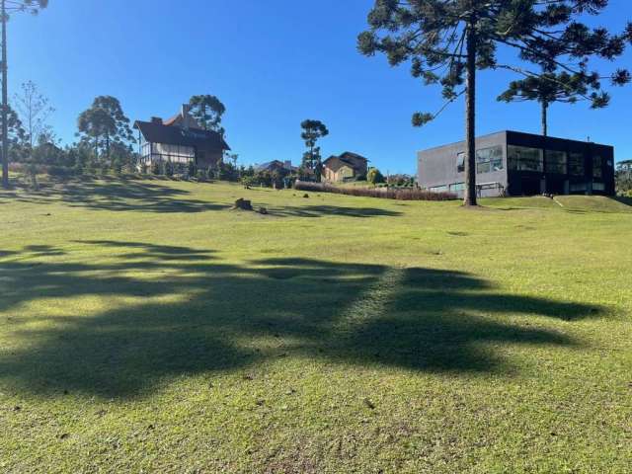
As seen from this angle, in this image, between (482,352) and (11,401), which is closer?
(11,401)

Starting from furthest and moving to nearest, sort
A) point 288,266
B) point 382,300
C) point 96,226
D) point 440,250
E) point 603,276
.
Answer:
1. point 96,226
2. point 440,250
3. point 288,266
4. point 603,276
5. point 382,300

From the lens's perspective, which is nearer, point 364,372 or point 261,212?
point 364,372

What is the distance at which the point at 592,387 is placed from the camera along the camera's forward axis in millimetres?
2172

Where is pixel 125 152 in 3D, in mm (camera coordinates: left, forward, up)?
(25915, 59688, 11510)

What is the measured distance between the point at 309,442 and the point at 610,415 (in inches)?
52.3

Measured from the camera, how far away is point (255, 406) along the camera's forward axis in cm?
206

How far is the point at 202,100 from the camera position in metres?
64.4

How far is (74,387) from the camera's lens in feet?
7.50

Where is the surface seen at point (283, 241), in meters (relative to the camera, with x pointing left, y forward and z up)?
(0.57, 7.84, -0.08)

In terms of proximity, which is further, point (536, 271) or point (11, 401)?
point (536, 271)

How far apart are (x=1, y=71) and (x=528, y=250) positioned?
28601mm

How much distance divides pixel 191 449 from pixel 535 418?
1469 mm

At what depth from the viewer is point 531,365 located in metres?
2.44

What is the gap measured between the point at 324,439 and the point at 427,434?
0.43 meters

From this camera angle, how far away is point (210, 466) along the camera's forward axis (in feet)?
5.43

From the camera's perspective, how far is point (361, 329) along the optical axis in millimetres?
3096

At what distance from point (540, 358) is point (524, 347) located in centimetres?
18

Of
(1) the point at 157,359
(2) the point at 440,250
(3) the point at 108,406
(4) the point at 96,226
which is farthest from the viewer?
(4) the point at 96,226

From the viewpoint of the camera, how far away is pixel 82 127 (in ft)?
198

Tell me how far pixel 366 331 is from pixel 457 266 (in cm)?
274

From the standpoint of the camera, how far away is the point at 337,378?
2.33m

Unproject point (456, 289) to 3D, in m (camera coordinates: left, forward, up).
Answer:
(-1.34, 4.17, -0.50)
